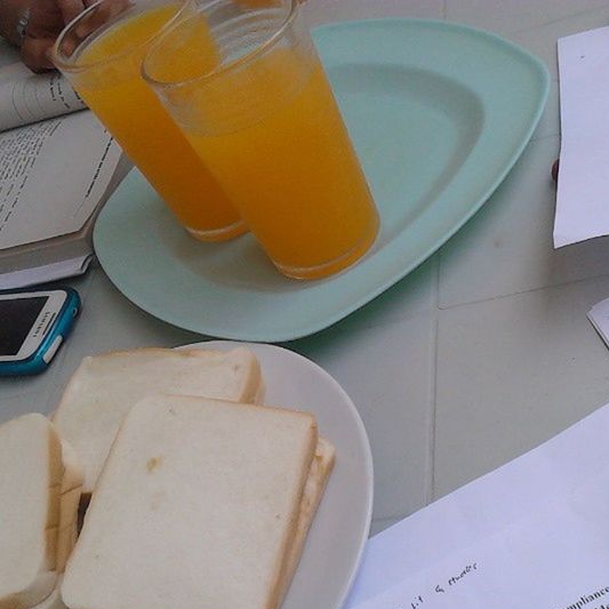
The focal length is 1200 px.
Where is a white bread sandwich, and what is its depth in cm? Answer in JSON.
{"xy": [195, 521], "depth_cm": 54.4}
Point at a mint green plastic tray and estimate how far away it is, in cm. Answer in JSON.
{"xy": [406, 157], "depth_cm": 73.4}
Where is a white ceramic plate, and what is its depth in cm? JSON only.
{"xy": [325, 529], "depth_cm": 55.6}
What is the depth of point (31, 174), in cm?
87.9
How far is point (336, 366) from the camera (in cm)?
65.1
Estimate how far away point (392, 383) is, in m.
0.628
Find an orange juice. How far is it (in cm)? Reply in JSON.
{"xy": [286, 162], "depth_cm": 61.7}
